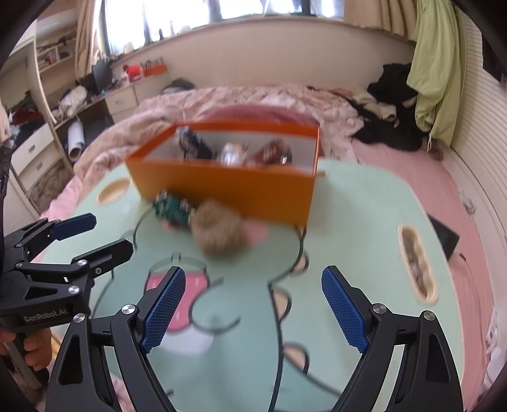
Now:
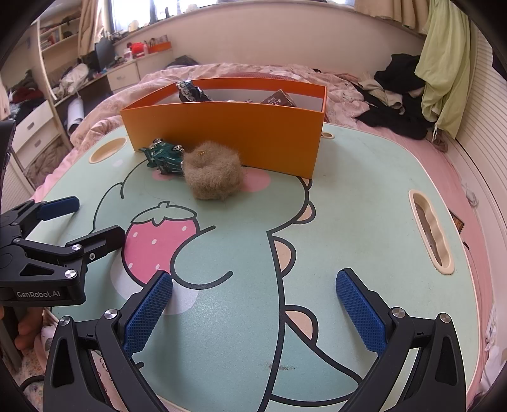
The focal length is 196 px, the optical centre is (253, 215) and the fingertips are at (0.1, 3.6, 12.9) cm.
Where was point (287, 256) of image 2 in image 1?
[284, 302]
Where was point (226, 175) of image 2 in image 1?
[230, 237]
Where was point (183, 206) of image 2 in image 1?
[193, 257]
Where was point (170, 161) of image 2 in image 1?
[177, 216]
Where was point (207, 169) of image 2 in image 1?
[213, 230]
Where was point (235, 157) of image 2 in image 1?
[237, 218]
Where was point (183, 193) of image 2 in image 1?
[192, 246]
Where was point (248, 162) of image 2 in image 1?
[249, 212]
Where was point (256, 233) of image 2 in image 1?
[257, 284]
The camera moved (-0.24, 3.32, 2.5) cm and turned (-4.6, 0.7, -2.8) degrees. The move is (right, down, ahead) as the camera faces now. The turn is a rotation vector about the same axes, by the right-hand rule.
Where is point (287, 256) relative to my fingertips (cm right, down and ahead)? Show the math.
Same point in image 1: (284, 302)
Lens distortion: too large to triangulate
Estimated depth ≈ 12.6 cm
Right of the camera = (x − centre x) × depth ÷ focal length = (287 − 253) × 12.6 ÷ 196 = 2.2 cm
Down from the camera = (y − centre y) × depth ÷ focal length = (256 − 215) × 12.6 ÷ 196 = 2.6 cm
Offset = (right, down, depth) − fingertips = (2.2, 2.6, 12.6) − (0.1, 3.6, 12.9) = (2.1, -1.0, -0.3) cm
Between the fingers? maybe
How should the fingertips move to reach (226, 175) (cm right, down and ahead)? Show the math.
Same point in image 1: (230, 237)
Lens distortion: small
Corrected for the turn = (230, 237) rotated by (4.6, -0.7, 2.8) degrees = (227, 220)
Parallax in y = 220 − 175 = 45 px
Pixels from centre = 220 − 215 = 5 px
Depth = (focal length × move down − pixels from centre × move ahead) ÷ parallax = (196 × 3.32 − 5 × 2.5) ÷ 45 = (650.72 − 12.5) ÷ 45 = 638.22 ÷ 45 = 14.2 cm
Right of the camera = (x − centre x) × depth ÷ focal length = (226 − 253) × 14.2 ÷ 196 = -2.0 cm
Down from the camera = (y − centre y) × depth ÷ focal length = (175 − 215) × 14.2 ÷ 196 = -2.9 cm
Offset = (right, down, depth) − fingertips = (-2.0, -2.9, 14.2) − (0.1, 3.6, 12.9) = (-2.1, -6.5, 1.3) cm
Between the fingers? no
